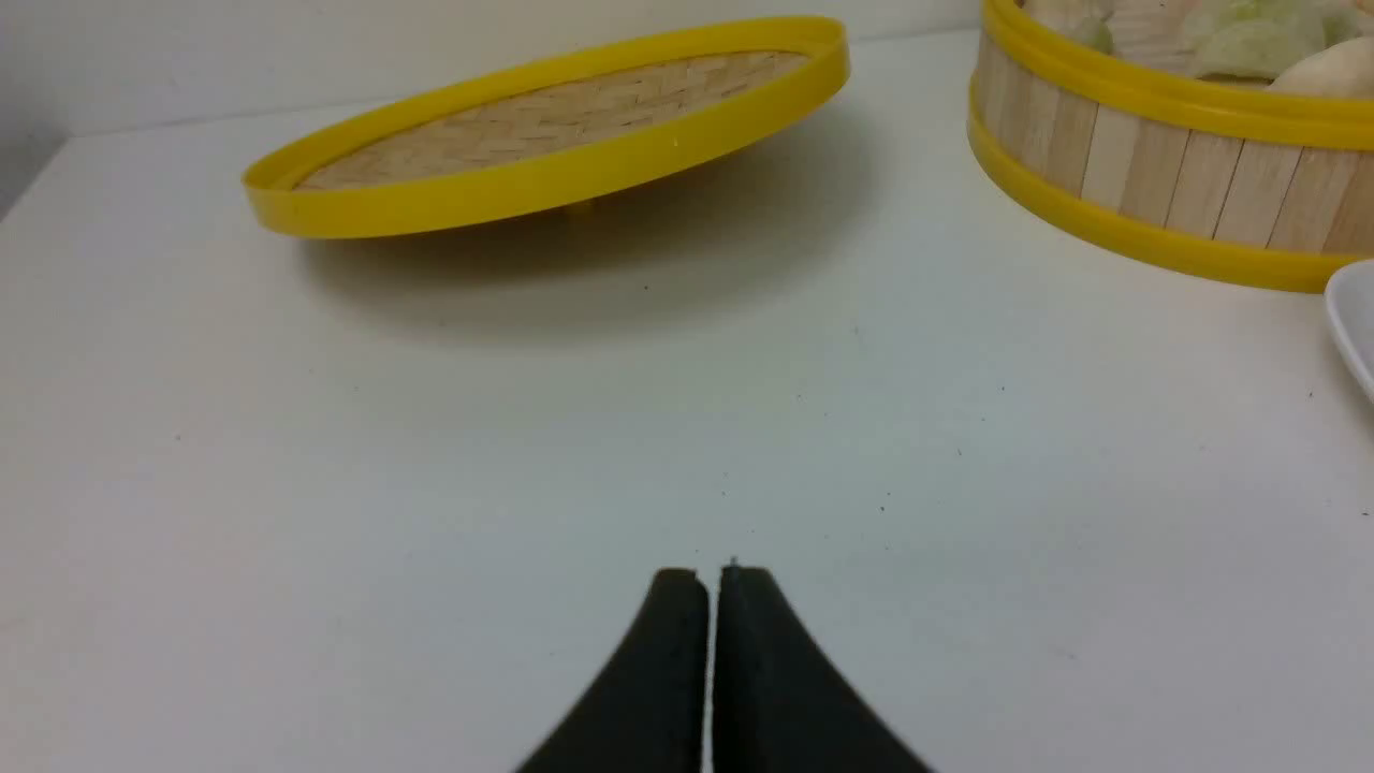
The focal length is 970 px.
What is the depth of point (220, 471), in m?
0.329
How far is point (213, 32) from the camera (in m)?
0.520
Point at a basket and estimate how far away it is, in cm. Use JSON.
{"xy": [1138, 161], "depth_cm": 35.5}
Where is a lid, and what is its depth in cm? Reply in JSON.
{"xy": [547, 133], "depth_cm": 45.6}
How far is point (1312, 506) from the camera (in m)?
0.282
